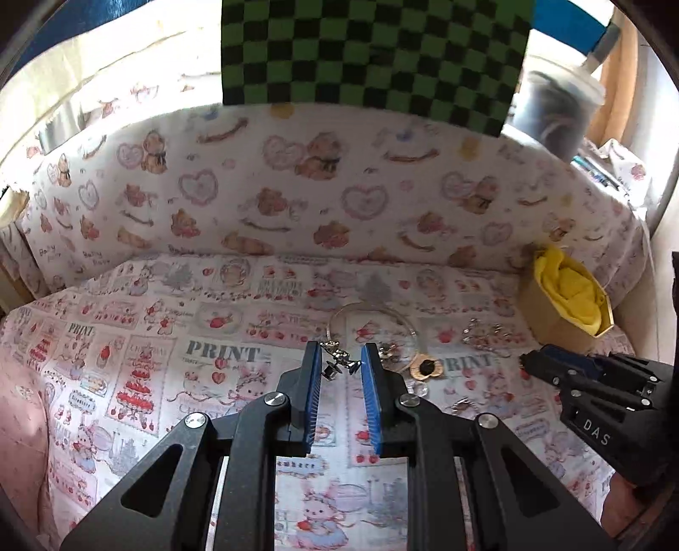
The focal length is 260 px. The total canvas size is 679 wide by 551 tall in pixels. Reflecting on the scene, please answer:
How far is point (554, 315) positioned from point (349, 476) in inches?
8.14

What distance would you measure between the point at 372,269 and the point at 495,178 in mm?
134

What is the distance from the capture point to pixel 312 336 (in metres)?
0.177

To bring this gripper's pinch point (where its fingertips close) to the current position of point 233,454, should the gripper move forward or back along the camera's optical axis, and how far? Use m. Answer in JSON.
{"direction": "back", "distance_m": 0.080}

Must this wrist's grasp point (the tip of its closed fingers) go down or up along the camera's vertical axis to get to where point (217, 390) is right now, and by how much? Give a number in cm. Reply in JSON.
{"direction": "down", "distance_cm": 3.2}

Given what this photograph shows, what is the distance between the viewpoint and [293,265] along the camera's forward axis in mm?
221

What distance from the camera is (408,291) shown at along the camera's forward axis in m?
0.217

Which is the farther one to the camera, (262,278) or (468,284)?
(468,284)

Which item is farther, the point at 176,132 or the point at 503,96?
the point at 176,132

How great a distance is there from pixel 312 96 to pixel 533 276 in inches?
9.25

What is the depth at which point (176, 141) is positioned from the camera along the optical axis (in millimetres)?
140

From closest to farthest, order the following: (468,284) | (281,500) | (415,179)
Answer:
(281,500) < (415,179) < (468,284)

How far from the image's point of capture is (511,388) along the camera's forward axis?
157 millimetres

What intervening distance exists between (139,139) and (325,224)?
0.559 ft

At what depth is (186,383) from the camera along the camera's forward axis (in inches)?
5.48

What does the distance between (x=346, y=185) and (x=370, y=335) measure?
110mm

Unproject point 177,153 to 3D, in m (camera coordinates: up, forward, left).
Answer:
(0.095, 0.147, 0.117)

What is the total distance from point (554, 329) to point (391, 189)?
18.9 cm

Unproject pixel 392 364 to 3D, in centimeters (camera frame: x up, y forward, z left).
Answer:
(-5.6, 17.0, -3.7)

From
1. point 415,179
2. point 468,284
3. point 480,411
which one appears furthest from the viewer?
point 468,284

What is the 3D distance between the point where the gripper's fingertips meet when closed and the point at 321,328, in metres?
0.054

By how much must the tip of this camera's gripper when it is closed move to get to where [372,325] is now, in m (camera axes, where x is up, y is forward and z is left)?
(0.003, 0.060, -0.026)

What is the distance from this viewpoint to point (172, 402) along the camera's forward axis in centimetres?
12.9

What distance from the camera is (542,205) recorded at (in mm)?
183

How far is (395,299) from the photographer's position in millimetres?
210

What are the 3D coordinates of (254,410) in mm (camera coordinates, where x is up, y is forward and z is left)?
(-39, 71, 25)

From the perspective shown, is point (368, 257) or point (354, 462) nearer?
point (354, 462)
